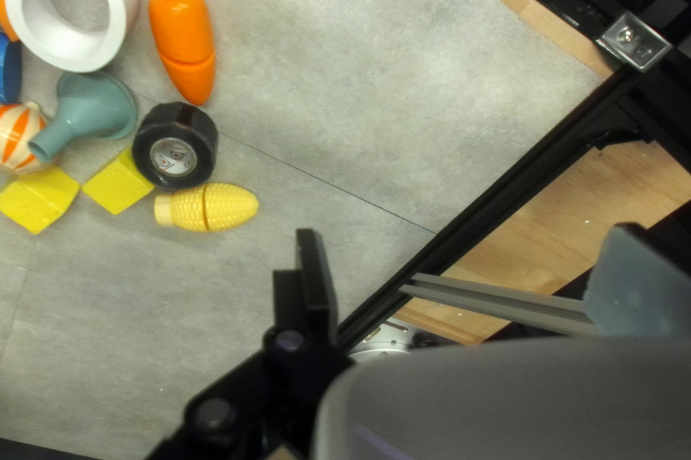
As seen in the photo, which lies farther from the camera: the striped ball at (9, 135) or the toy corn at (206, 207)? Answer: The toy corn
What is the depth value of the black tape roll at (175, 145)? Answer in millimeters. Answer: 328 millimeters
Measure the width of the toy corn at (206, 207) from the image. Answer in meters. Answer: 0.036 meters
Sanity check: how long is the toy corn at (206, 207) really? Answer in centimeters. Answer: 7.9 centimeters
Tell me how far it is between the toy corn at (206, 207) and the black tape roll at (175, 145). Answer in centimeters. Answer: 5.4 centimeters
